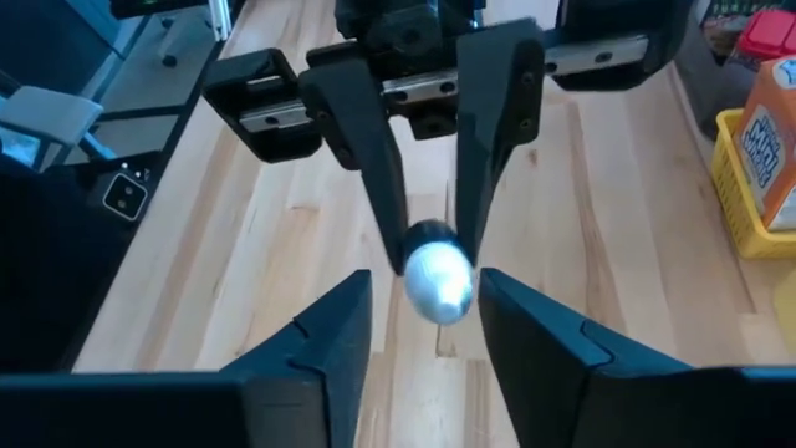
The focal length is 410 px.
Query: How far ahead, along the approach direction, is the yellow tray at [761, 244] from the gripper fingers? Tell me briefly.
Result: Something like 15.6 centimeters.
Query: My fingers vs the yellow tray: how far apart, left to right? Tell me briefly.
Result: Roughly 24.1 centimeters right for the yellow tray.
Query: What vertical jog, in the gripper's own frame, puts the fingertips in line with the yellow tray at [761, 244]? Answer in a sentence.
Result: Move the gripper 5.5 centimeters down.
